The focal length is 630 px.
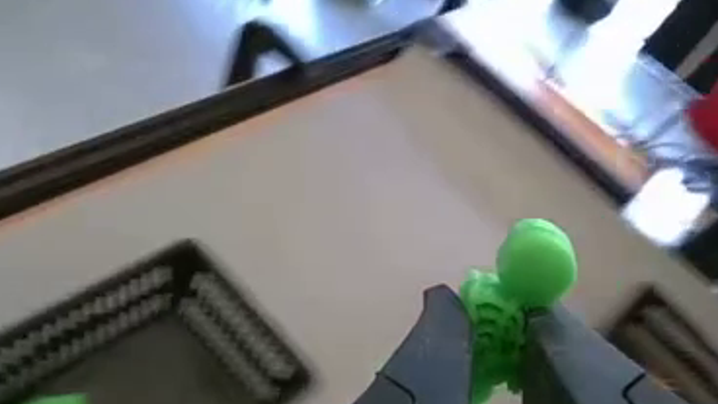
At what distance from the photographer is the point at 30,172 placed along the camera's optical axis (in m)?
0.397

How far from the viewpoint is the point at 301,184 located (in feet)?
1.608

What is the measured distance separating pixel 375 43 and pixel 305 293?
301 mm

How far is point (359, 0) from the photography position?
2363 millimetres

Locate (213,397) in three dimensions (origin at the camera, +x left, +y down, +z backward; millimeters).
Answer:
(81, 111, -361)

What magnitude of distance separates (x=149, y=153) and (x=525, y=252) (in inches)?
15.51

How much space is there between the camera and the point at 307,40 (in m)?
2.096

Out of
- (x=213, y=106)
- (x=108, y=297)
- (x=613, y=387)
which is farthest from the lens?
(x=213, y=106)

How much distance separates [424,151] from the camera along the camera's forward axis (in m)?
0.568

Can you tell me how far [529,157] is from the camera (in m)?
0.609

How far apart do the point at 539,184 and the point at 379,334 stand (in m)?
0.253

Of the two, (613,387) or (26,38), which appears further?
(26,38)

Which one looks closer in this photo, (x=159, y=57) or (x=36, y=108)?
(x=36, y=108)

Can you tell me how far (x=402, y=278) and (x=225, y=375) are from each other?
0.153 m

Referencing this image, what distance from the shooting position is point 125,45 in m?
1.782

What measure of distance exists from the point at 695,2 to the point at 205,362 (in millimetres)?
803

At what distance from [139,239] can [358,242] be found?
152mm

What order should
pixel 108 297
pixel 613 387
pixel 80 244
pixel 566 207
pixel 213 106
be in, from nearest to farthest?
pixel 613 387, pixel 108 297, pixel 80 244, pixel 213 106, pixel 566 207

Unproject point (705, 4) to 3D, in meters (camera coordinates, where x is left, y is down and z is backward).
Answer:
(-0.469, -0.267, -0.823)

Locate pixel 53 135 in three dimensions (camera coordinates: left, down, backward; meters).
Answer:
(0.698, -0.152, -1.502)

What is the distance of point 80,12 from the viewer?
1806 mm

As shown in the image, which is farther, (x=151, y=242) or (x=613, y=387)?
(x=151, y=242)

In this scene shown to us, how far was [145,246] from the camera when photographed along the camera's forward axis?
1.336 feet
